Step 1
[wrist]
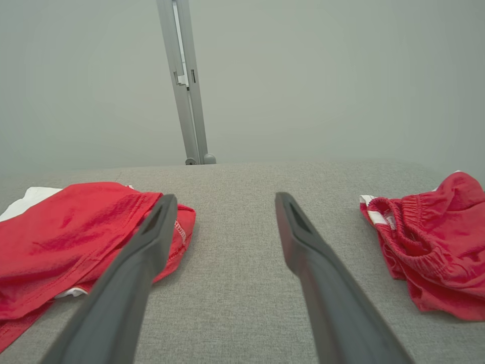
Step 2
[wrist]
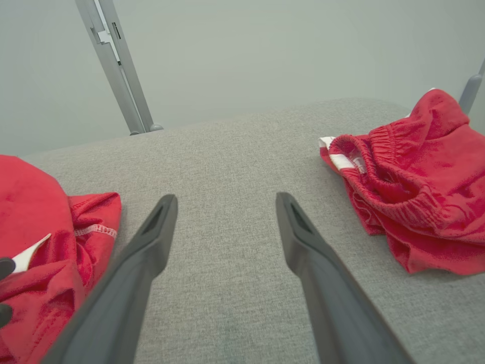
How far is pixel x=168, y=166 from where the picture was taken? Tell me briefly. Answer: About 0.294 metres from the camera.
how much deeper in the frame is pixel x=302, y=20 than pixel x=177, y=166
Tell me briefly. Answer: 0.304 metres.
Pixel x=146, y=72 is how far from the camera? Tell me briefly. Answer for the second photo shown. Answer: Approximately 0.610 metres.
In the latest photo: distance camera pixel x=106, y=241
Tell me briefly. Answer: Maybe 0.185 metres.
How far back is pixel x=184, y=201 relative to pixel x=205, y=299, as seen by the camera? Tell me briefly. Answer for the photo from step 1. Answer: Roughly 0.132 metres farther from the camera.
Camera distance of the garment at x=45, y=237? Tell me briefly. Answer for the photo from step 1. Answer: It's roughly 0.249 metres from the lens.
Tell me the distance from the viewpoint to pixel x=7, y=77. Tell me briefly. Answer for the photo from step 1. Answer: Maybe 0.672 metres.
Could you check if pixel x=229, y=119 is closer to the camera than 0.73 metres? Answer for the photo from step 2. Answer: Yes
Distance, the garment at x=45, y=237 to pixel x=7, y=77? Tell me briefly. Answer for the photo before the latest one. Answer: Best guess: 0.762 metres.
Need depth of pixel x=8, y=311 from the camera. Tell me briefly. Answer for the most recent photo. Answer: About 0.098 metres from the camera.
